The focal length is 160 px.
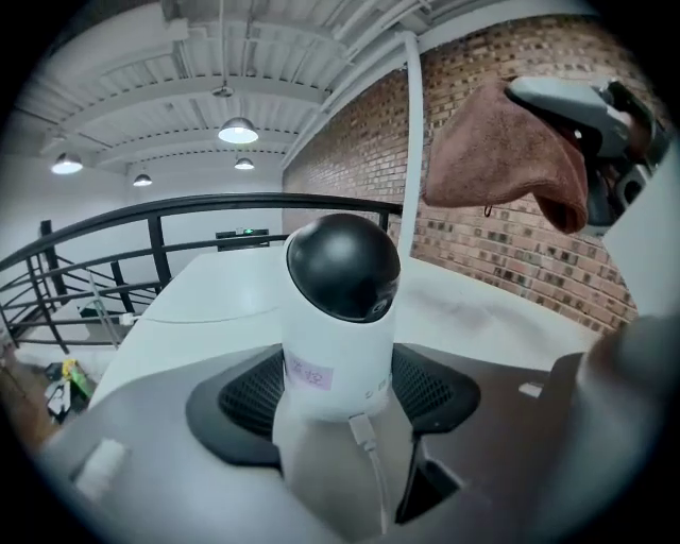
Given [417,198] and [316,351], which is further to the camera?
[417,198]

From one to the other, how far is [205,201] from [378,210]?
104.6 cm

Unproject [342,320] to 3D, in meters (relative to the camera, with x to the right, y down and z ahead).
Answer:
(0.001, 0.021, 0.063)

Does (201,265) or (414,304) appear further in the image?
(201,265)

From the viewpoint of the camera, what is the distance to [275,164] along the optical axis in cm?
472.7

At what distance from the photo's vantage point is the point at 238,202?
67.3 centimetres

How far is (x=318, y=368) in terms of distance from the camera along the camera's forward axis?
6.8 cm

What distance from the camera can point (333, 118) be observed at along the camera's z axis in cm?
185.5

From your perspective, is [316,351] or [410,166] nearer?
[316,351]

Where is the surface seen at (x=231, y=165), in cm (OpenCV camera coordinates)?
(-343.5, -327.2, 401.6)

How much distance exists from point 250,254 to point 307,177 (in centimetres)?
311.3

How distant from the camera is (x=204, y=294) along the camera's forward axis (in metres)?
0.198

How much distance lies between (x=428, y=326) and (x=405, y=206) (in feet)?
3.289

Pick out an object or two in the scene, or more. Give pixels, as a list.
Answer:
- cloth (498, 149)

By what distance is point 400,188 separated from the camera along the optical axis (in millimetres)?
1180

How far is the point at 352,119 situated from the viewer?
59.26 inches

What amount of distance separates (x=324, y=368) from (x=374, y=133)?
6.077 feet

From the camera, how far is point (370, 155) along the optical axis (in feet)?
4.584
